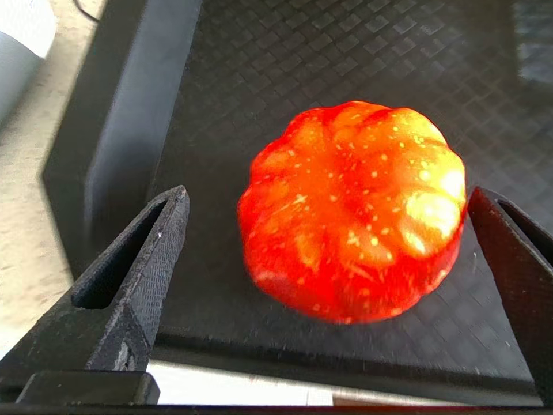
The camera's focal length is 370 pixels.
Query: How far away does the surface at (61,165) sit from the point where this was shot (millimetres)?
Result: It's 193 mm away.
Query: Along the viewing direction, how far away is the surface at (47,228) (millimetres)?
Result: Depth: 218 mm.
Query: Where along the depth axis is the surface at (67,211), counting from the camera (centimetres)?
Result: Approximately 18.9 cm.
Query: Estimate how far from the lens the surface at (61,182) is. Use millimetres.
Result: Approximately 189 mm.
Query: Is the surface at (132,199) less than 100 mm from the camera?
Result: no
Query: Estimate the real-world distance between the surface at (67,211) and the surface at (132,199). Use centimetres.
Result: roughly 3.6 cm
